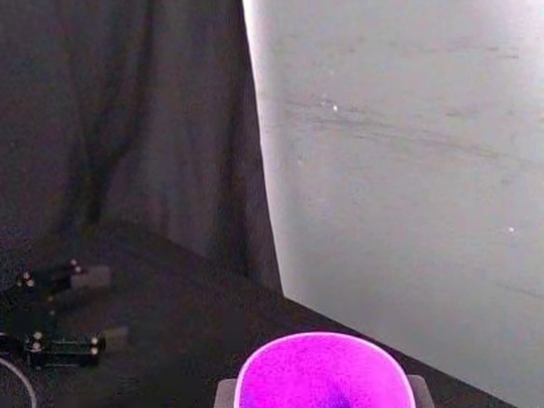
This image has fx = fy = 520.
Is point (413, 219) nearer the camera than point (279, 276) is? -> Yes
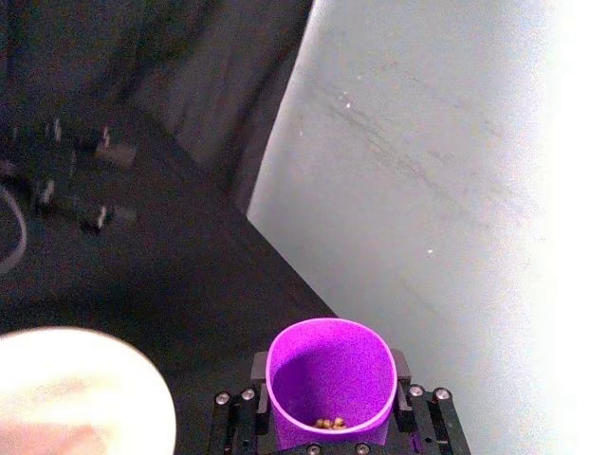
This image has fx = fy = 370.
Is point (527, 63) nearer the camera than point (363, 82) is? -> Yes
